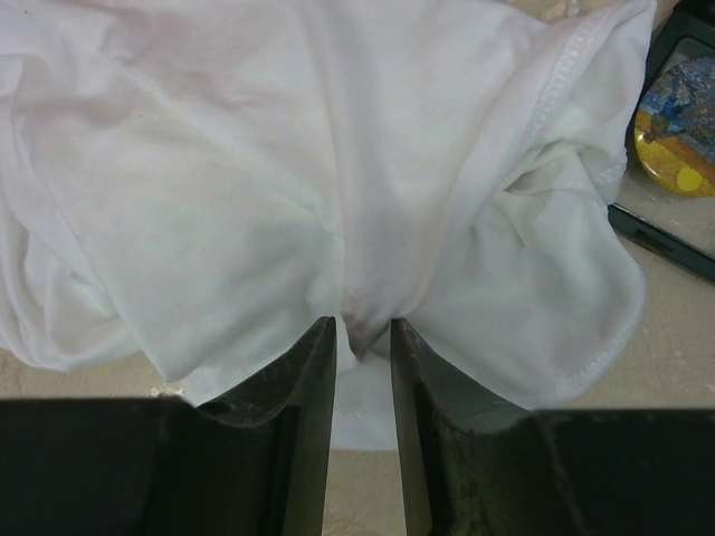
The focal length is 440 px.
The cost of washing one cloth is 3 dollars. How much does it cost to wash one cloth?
It costs 3 dollars to wash one cloth.
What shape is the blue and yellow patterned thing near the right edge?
It looks round, though the edge of the photo cuts part of it off.
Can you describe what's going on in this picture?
A dark two-fingered gripper is positioned at a raised fold of a crumpled white cloth lying on a beige surface.
How much farther from the viewer is the spot at x=364, y=364 than the spot at x=110, y=141 in inches?
Around 1.3 inches.
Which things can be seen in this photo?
There is a white cloth, a dark gripper, a round patterned piece on something black, and a thin dark object, all on a beige surface.
